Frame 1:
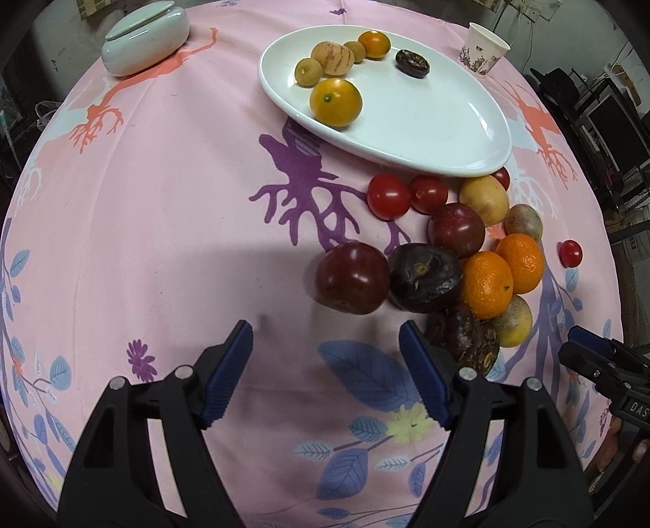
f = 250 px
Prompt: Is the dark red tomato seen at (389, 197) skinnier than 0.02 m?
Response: nope

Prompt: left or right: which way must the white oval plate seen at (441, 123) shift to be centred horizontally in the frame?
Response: left

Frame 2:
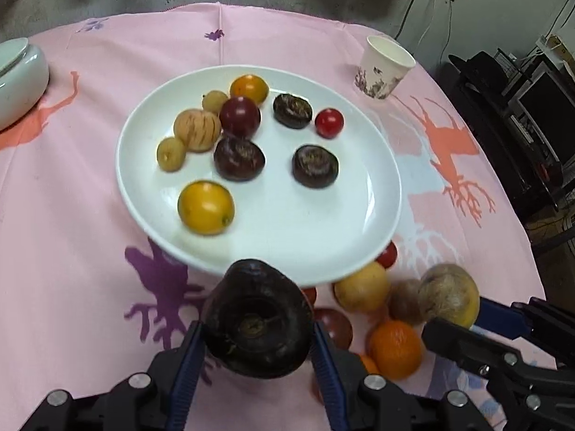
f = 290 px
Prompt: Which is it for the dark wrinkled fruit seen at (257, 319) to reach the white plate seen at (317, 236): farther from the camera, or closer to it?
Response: farther

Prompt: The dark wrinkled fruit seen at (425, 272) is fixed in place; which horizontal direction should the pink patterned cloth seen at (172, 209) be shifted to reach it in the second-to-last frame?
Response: right

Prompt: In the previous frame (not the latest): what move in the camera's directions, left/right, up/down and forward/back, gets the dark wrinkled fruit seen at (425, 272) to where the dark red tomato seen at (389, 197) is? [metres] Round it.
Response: 0.02 m left, 0.05 m up, 0.02 m forward

